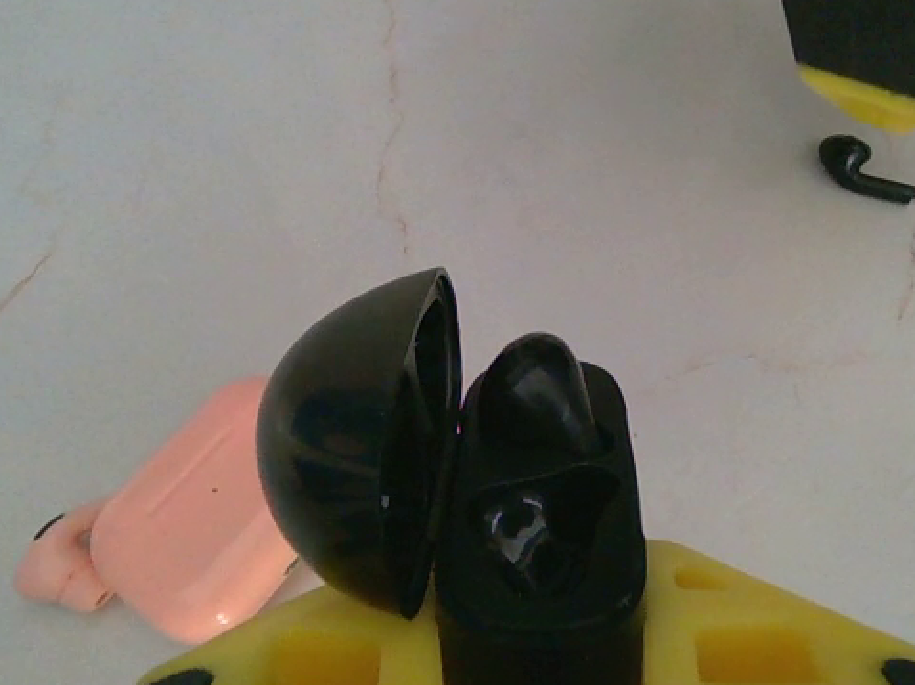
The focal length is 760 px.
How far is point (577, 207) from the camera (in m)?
0.235
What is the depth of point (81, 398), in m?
0.205
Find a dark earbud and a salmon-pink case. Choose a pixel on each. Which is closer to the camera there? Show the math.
Dark earbud: pixel (850, 171), depth: about 23.5 cm
Salmon-pink case: pixel (180, 529), depth: about 16.8 cm
Depths: 16.8 < 23.5
Closer to the camera: salmon-pink case
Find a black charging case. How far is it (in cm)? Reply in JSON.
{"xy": [535, 576], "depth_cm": 7.1}
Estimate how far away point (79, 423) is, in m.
0.201
